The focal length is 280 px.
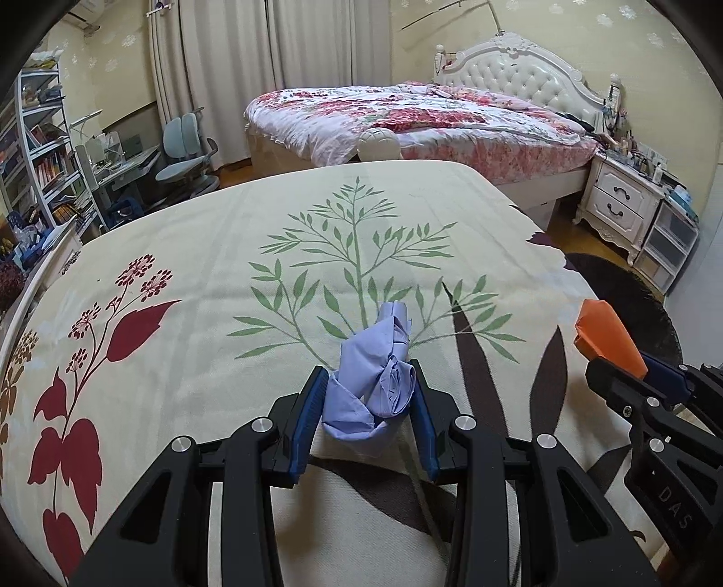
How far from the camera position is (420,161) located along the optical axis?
36.8cm

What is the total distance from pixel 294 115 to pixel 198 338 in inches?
40.91

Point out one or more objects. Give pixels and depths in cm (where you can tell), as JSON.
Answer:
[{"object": "orange paper", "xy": [607, 337]}, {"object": "crumpled pale blue paper", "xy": [374, 375], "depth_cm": 10.6}, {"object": "leaf-patterned tablecloth", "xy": [225, 252], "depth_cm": 22.8}]

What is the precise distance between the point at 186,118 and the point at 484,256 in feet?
8.151

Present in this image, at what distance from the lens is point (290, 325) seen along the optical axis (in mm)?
167

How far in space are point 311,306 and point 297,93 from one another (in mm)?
2023

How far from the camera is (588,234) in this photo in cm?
135.3

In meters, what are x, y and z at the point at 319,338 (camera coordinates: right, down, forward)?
(-0.025, 0.020, 0.159)

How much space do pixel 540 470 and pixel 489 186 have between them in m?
0.354

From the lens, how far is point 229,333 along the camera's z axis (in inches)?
6.47

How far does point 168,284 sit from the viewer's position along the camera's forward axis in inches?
8.10

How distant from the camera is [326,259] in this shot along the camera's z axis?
0.685 ft

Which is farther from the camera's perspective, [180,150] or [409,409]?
[180,150]

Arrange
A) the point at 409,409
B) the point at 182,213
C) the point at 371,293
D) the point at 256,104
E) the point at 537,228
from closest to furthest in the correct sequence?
the point at 409,409, the point at 371,293, the point at 537,228, the point at 182,213, the point at 256,104

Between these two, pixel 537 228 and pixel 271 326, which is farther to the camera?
pixel 537 228

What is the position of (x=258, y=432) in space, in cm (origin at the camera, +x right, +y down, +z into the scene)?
(-3.1, 3.8, 7.1)

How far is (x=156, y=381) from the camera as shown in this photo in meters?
0.139

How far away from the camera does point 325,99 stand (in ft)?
3.832
